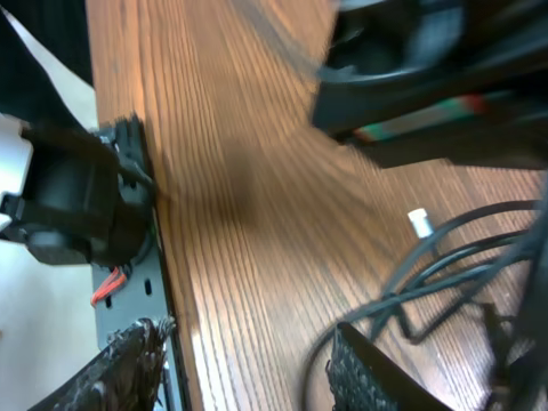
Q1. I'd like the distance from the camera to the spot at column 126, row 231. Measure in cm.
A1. 30.8 centimeters

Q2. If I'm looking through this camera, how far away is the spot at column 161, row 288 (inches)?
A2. 13.0 inches

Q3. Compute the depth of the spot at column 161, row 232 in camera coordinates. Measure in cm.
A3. 37.7 centimeters

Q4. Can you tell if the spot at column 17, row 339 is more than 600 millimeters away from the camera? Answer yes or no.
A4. Yes

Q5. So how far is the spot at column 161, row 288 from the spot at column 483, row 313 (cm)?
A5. 26.9 centimeters

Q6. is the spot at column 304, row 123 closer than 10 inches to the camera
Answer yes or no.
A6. No

